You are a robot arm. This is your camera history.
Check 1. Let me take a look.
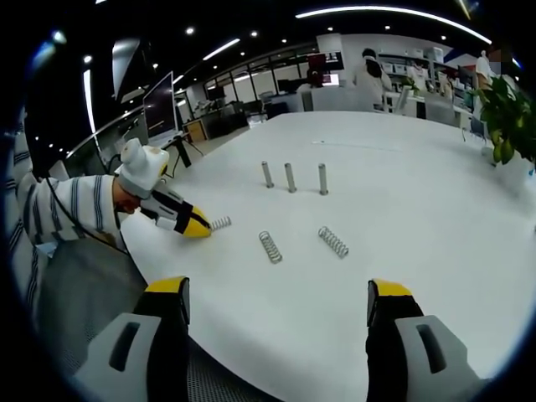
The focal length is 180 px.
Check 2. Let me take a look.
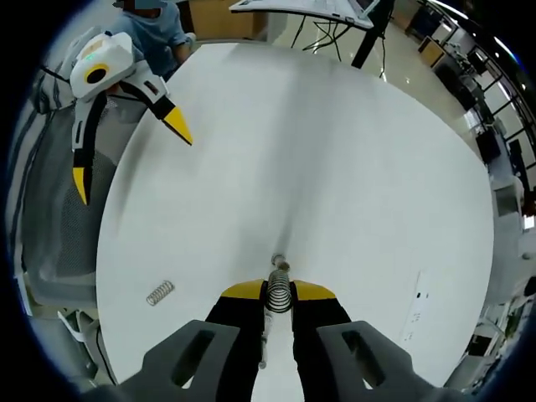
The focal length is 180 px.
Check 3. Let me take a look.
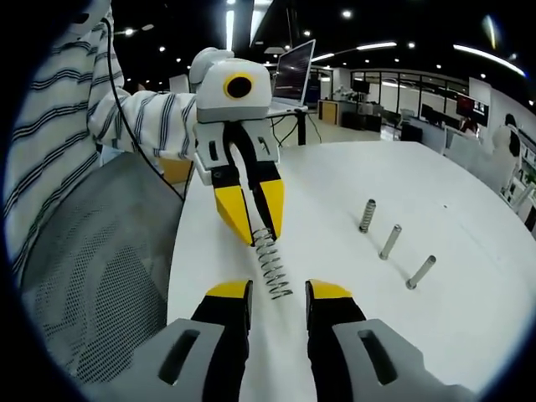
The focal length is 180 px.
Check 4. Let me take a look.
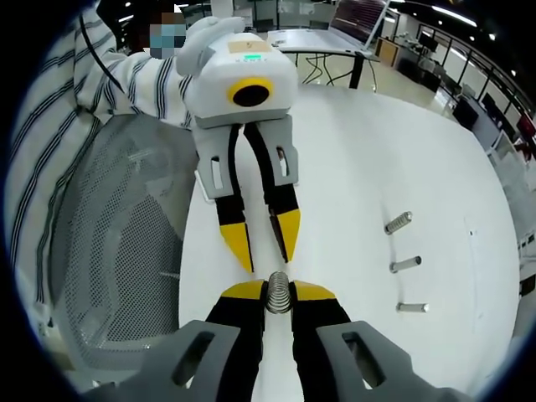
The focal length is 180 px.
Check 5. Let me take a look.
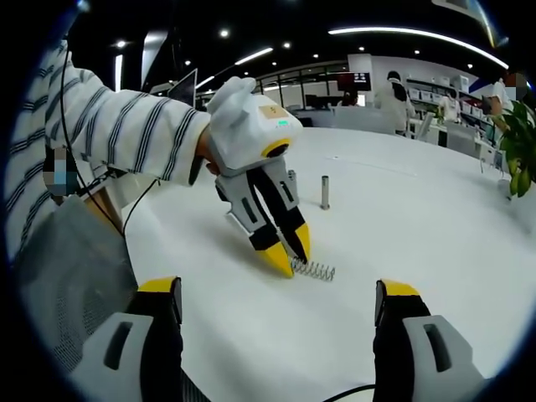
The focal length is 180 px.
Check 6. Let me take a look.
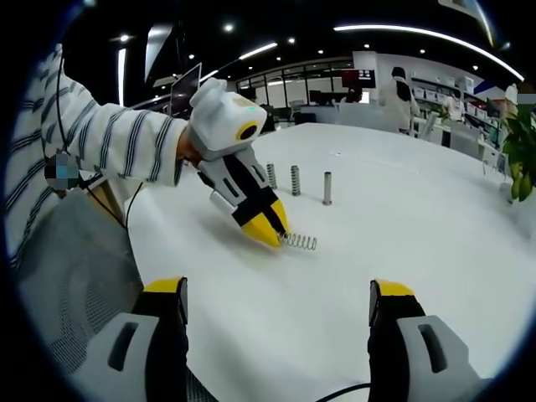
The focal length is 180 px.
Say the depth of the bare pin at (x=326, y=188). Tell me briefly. It's roughly 0.288 meters from the lens.
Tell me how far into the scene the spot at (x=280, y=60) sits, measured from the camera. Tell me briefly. 4.366 meters or so.
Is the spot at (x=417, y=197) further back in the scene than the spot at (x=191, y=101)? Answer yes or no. Yes.
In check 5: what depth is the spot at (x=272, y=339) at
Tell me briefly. It's roughly 0.132 meters from the lens.
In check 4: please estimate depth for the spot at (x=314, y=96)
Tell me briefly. Looks like 0.399 meters.
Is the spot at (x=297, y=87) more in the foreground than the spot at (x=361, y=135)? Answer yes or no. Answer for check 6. No.
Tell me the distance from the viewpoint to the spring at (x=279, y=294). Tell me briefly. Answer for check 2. Maybe 0.096 meters.
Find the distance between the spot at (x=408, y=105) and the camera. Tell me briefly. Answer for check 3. 3.450 meters from the camera.
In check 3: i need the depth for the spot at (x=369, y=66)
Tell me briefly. Estimated at 3.832 meters.
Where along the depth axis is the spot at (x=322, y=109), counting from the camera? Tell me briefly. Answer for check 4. Estimated at 0.369 meters.
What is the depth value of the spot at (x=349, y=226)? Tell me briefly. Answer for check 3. The spot at (x=349, y=226) sits about 0.277 meters away.
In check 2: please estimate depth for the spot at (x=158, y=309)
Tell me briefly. Roughly 0.181 meters from the viewpoint.
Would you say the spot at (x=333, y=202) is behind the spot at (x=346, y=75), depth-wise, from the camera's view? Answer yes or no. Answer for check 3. No.
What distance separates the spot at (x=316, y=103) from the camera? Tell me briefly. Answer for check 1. Around 1.093 meters.
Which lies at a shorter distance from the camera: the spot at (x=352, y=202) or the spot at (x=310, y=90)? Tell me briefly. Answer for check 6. the spot at (x=352, y=202)
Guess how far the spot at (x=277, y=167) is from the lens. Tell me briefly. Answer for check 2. 0.235 meters from the camera.
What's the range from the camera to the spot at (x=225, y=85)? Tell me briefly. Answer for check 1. I'd say 4.770 meters.
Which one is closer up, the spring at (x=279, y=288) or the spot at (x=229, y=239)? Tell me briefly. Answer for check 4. The spring at (x=279, y=288), I think.
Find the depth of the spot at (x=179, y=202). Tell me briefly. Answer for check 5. That's 0.410 meters.
